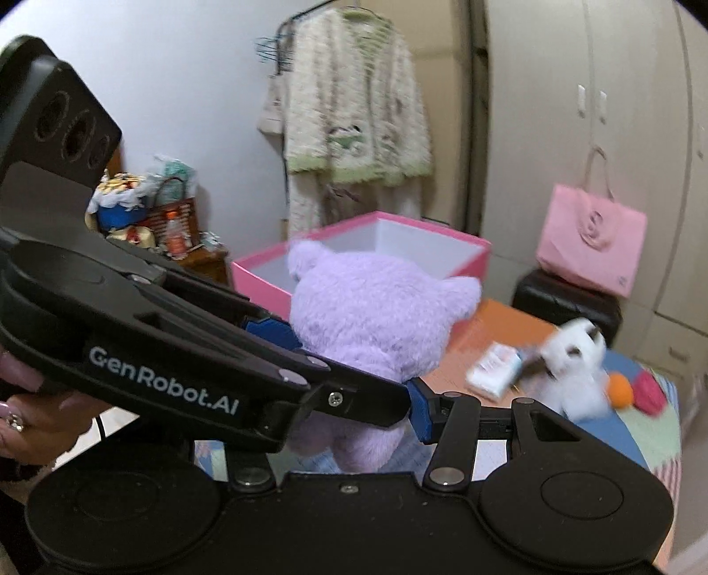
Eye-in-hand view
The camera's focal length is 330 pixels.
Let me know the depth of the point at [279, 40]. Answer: About 1.02 m.
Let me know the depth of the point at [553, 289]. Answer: The camera is 0.81 m from the point at [553, 289].
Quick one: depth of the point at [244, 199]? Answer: About 1.47 m from the camera.
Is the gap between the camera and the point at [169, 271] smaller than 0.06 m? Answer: no
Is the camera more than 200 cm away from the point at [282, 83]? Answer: no
